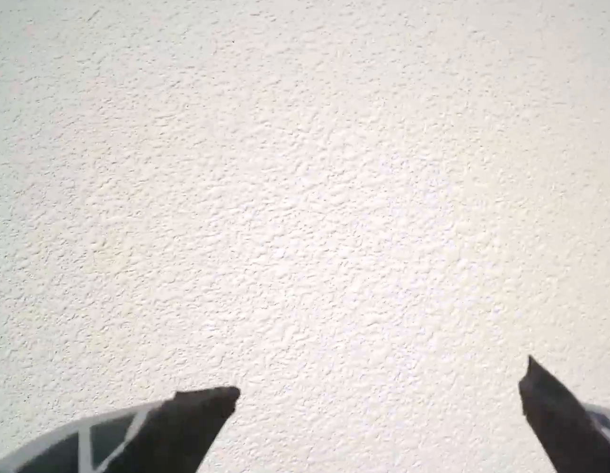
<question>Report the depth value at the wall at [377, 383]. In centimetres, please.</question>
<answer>Approximately 27.3 centimetres.</answer>
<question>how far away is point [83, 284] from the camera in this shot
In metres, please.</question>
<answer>Approximately 0.283 metres.</answer>
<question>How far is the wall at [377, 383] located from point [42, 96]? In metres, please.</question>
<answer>Approximately 0.283 metres.</answer>
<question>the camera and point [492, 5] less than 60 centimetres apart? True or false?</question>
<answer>True.</answer>
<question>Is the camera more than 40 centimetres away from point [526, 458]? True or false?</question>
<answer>False.</answer>
